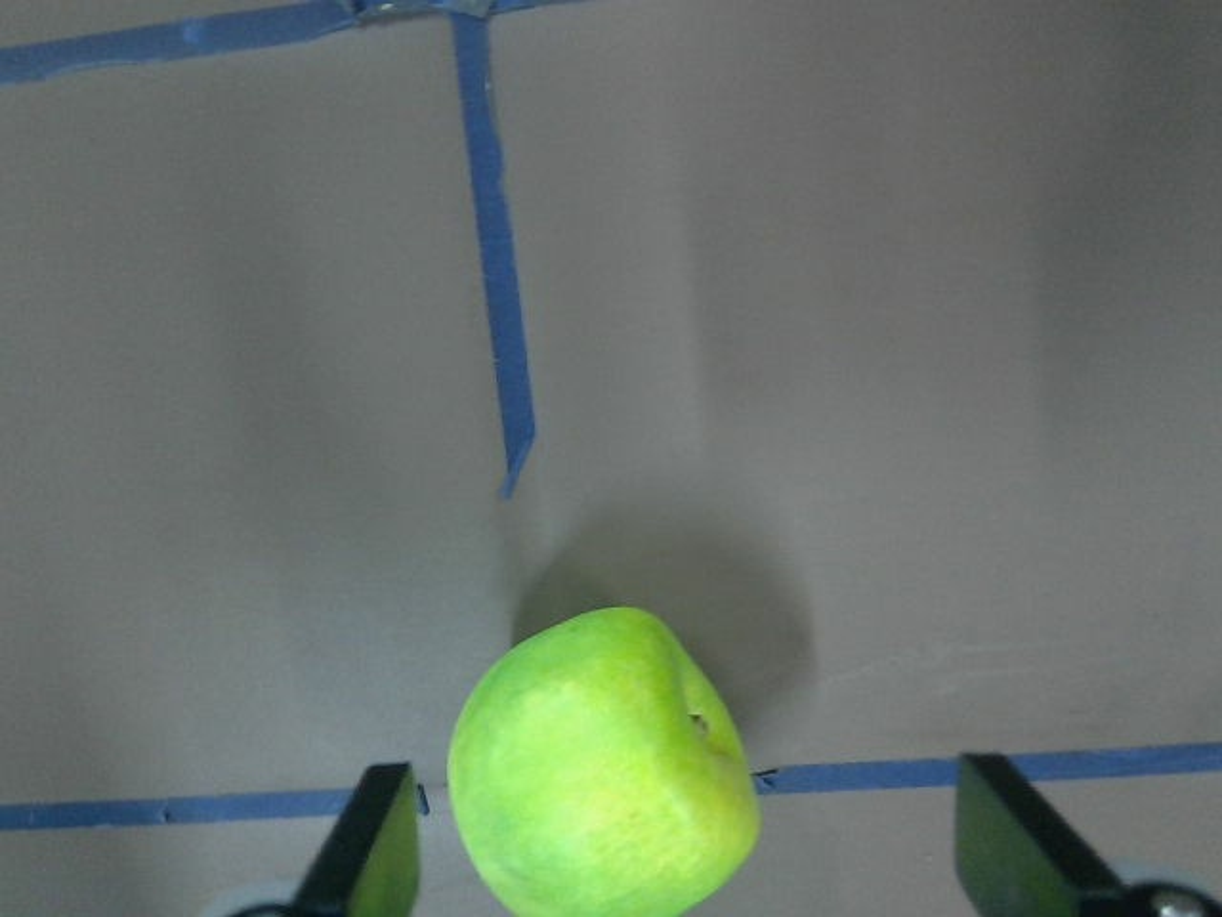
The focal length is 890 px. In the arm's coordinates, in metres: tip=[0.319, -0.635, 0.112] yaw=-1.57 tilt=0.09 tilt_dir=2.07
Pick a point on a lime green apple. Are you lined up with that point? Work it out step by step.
Lime green apple: at (604, 793)
Going straight down, the gripper lands at: (682, 592)
Gap right in the picture ≈ -0.018 m
Gap up in the picture ≈ -0.026 m
Picture right, in the arm's axes = (cos(yaw), sin(yaw)) = (cos(-1.57), sin(-1.57)) = (0.001, -1.000)
Picture up, in the arm's axes = (-sin(yaw), cos(yaw)) = (1.000, 0.001)
Move = gap right * picture right + gap up * picture up = -0.018 * (0.001, -1.000) + (-0.026) * (1.000, 0.001) = (-0.026, 0.018) m
Goal = tip + move = (0.319, -0.635) + (-0.026, 0.018) = (0.293, -0.617) m
Length of the move = sqrt((-0.026)^2 + 0.018^2) = 0.032 m
Lined up (within 0.02 m)? 0.032 >= 0.02, so no
